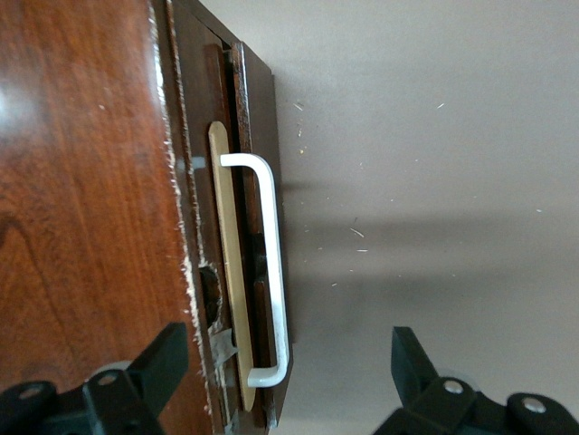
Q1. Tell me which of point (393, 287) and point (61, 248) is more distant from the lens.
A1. point (393, 287)

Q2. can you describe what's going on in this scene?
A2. a gripper is facing a piece of dark reddish-brown wooden furniture with a white handle mounted on a pale strip. the wood's edges look chipped and worn, and there's a dark round hole near the handle. off to the right is a plain surface with small bits of debris scattered on it.

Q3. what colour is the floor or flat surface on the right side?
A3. it's a plain grey.

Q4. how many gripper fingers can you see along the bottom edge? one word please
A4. two

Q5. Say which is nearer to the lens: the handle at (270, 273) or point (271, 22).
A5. handle at (270, 273)

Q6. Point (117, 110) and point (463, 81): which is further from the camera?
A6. point (463, 81)

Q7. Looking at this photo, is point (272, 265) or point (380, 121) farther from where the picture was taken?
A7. point (380, 121)

